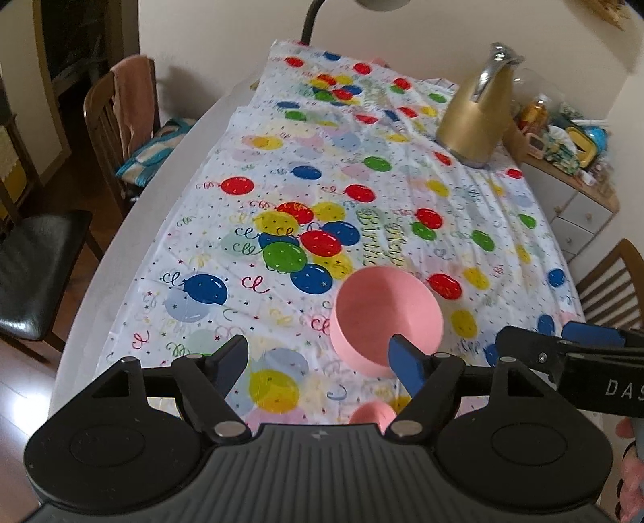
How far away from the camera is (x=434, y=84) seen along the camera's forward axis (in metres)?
0.712

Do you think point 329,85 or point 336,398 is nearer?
point 336,398

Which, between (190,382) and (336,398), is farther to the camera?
(336,398)

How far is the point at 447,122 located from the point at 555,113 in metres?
0.653

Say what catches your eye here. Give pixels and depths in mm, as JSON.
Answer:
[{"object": "balloon tablecloth", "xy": [281, 193], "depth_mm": 431}]

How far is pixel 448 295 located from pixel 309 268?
0.609 ft

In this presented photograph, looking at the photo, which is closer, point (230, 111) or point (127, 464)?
point (127, 464)

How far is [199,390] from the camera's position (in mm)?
74

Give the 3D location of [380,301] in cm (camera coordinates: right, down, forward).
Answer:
(7.1, 3.8, 33.5)

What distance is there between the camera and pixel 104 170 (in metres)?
0.667

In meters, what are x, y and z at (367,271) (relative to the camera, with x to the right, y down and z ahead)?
(0.051, 0.003, 0.307)

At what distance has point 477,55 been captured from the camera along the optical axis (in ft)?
2.347

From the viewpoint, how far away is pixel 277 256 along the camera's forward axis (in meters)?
0.365

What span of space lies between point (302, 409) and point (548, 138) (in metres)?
0.998

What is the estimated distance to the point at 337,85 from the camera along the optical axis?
0.672 metres

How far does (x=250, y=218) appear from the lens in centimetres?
39.3

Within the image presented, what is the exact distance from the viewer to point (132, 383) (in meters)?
0.071

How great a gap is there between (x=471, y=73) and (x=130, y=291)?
44.27 inches
